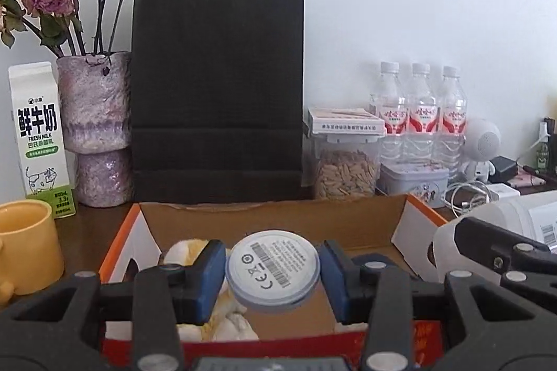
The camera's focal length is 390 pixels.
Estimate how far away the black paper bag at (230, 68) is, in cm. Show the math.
True span ≈ 25.1 cm
Endpoints: (131, 67), (302, 69)
Span in the image = √((302 - 131)² + (69 - 67)²) = 171 px
Distance = focal length × true span / span in the image = 390 × 25.1 / 171 = 57.2 cm
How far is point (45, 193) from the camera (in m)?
0.513
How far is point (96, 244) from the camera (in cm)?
47.1
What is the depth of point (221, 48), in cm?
54.5
